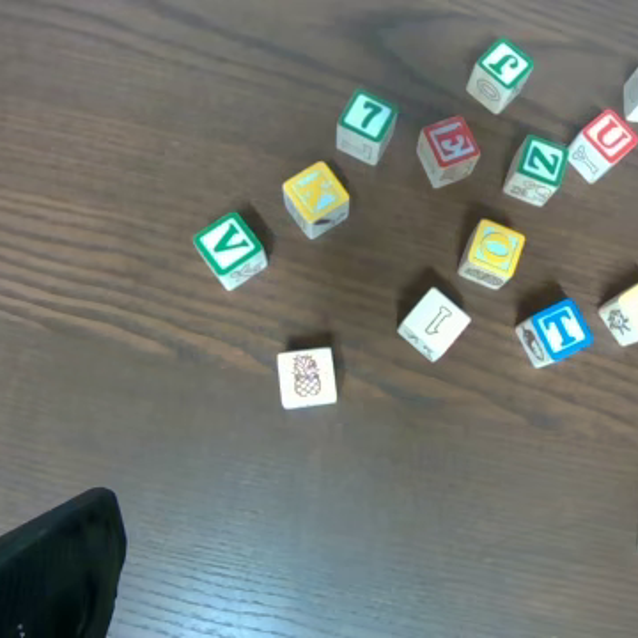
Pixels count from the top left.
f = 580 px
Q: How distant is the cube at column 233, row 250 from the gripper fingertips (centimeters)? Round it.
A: 27cm
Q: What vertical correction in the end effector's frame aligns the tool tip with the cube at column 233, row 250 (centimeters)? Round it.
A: Down by 4cm
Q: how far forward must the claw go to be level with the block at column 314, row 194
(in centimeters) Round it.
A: 27cm
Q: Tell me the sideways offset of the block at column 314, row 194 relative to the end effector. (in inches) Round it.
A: Left by 2in
